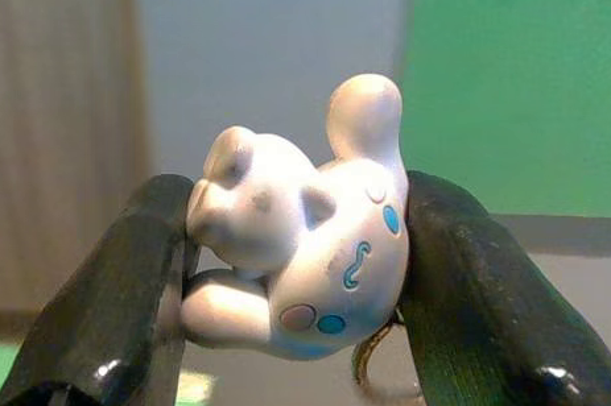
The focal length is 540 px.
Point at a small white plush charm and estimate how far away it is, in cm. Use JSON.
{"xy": [312, 236], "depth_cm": 7.8}
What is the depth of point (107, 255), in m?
0.070
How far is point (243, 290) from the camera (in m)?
0.082
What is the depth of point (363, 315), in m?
0.079
